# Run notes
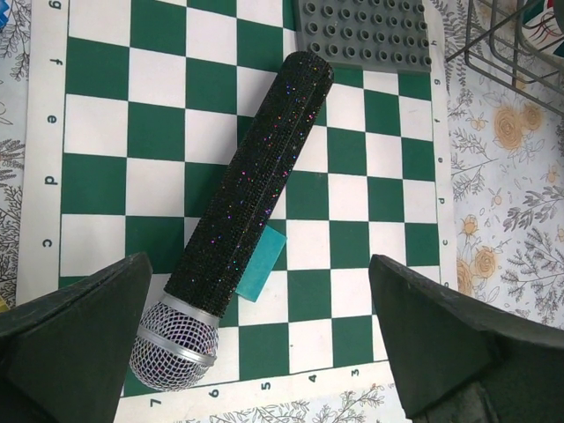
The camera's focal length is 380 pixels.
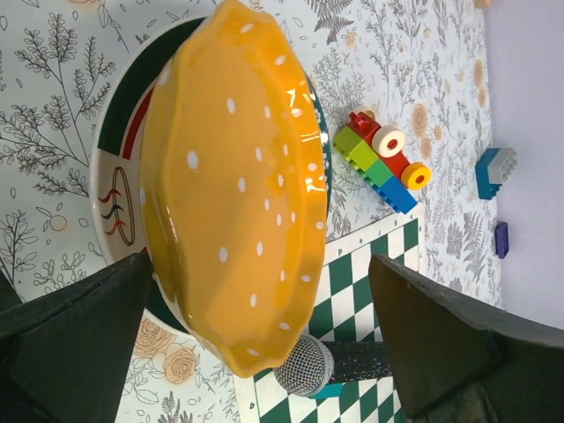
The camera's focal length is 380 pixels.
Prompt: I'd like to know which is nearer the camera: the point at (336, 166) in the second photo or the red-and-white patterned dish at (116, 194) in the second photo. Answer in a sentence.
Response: Comparing how far the point at (336, 166) in the second photo and the red-and-white patterned dish at (116, 194) in the second photo are from the camera, the nearer is the red-and-white patterned dish at (116, 194) in the second photo.

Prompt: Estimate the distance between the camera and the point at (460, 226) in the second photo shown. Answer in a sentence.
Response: As far as I can tell, the point at (460, 226) in the second photo shown is 24.2 inches from the camera.

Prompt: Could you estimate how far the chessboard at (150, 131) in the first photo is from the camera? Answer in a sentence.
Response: The distance between the lens and the chessboard at (150, 131) in the first photo is 9.6 inches.

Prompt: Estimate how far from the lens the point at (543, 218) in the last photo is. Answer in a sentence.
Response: The distance from the camera to the point at (543, 218) in the last photo comes out to 27.1 inches.

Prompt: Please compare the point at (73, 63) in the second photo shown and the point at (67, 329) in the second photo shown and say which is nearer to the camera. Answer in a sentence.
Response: Between the point at (73, 63) in the second photo shown and the point at (67, 329) in the second photo shown, the lens is nearest to the point at (67, 329) in the second photo shown.

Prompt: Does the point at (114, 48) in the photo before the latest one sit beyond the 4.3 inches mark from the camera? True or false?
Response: true

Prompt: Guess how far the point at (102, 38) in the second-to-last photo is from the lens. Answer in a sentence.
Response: The camera is separated from the point at (102, 38) in the second-to-last photo by 9.3 inches.

